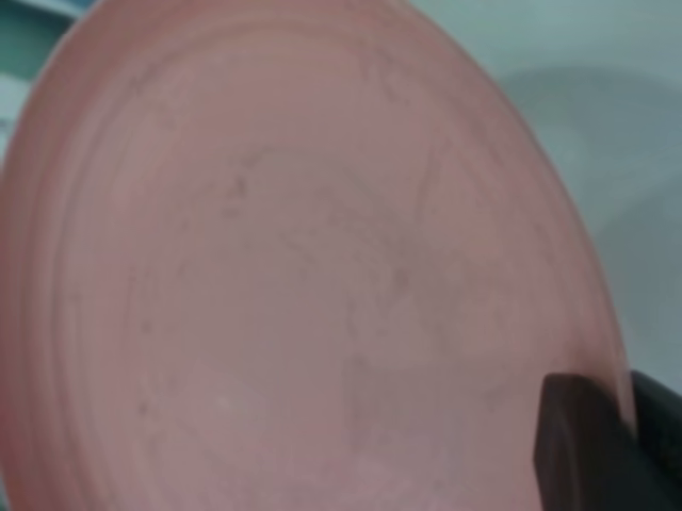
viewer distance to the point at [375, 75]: 0.155 metres
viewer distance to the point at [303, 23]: 0.162 metres
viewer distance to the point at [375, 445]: 0.162 metres
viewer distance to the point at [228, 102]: 0.178 metres
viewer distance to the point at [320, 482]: 0.170 metres
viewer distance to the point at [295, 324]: 0.172 metres
